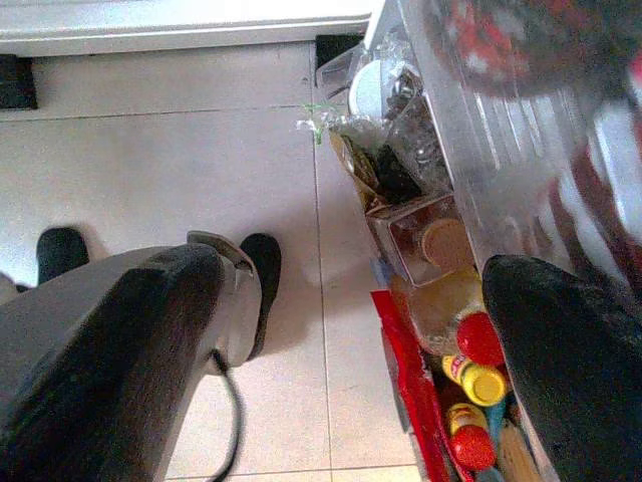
What's the distance to the tiled floor @ <201, 161> from the camera position, in millimeters? A rough figure will do.
=> 645 mm.
For this image, determine the depth of point <345, 394>. Answer in millimeters. A rough figure will do.
=> 679 mm.
quick q: point <523, 293> under 140 mm from the cam? Reply YES or NO.
=> YES.
Depth of point <305, 213> from the viewer, in millimeters? A rough figure will do.
=> 666 mm.
